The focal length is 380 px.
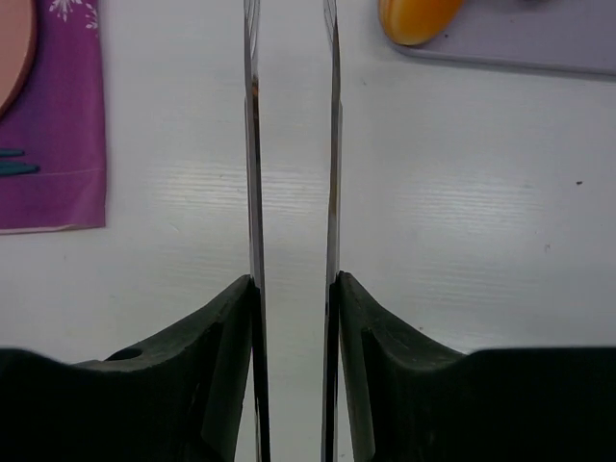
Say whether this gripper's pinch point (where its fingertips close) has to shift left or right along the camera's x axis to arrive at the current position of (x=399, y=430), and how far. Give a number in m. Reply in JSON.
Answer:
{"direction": "right", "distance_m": 0.019}

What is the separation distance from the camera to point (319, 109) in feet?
0.946

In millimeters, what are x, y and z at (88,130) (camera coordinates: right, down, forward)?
(-182, -85, 310)

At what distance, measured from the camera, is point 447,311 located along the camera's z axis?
0.271m

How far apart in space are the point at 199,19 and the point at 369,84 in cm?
14.9

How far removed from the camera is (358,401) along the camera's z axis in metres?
0.089

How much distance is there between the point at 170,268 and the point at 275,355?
0.109 metres

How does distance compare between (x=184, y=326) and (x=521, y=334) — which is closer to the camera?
(x=184, y=326)

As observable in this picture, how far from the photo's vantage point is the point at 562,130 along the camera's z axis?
0.262 m

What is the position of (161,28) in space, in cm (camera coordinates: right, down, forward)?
(-12.3, -16.9, 31.0)

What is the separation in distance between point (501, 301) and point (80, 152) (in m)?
0.347

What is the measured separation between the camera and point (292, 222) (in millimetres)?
290

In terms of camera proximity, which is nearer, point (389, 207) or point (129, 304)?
point (389, 207)

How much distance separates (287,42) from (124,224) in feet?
0.642

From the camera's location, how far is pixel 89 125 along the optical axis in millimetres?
310

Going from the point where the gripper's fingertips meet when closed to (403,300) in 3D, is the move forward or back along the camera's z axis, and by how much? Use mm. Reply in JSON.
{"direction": "forward", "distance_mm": 127}

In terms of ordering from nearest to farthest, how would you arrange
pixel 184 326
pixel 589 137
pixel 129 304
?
pixel 184 326, pixel 589 137, pixel 129 304

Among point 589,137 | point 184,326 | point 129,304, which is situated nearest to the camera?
point 184,326

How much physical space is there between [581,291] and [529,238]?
49 millimetres

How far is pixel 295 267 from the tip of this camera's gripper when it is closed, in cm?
14.0

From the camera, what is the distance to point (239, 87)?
11.75 inches

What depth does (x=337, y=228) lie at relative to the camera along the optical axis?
284mm

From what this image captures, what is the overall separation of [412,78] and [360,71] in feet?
0.127

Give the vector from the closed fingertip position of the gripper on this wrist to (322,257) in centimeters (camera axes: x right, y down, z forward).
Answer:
(1.5, -0.1, 13.7)

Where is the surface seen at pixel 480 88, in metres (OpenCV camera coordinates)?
(0.123, -0.105, 0.271)

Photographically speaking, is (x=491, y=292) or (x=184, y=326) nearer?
(x=184, y=326)

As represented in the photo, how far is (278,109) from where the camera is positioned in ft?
0.962
